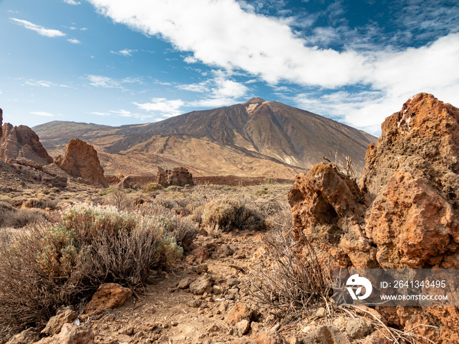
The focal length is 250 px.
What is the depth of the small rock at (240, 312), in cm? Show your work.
Edges: (246, 304), (229, 324)
Physical size ≈ 26.7 cm
Size in pixels = sqrt((246 - 229)^2 + (324 - 304)^2) = 26 px
Depth = focal length * physical size / size in pixels = 250 * 26.7 / 26 = 256.7 cm
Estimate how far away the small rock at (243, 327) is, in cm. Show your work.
Edges: (242, 319), (242, 335)
Physical size ≈ 14.5 cm
Size in pixels = 335 - 319 = 16 px
Depth = focal length * physical size / size in pixels = 250 * 14.5 / 16 = 226.6 cm
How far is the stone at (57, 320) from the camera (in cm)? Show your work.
Edges: (41, 334), (71, 308)
Physical size ≈ 38.7 cm
Size in pixels = sqrt((71 - 41)^2 + (334 - 308)^2) = 40 px
Depth = focal length * physical size / size in pixels = 250 * 38.7 / 40 = 241.9 cm
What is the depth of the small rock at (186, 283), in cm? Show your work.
Edges: (189, 277), (180, 288)
Physical size ≈ 19.9 cm
Size in pixels = sqrt((189 - 180)^2 + (288 - 277)^2) = 14 px
Depth = focal length * physical size / size in pixels = 250 * 19.9 / 14 = 355.4 cm
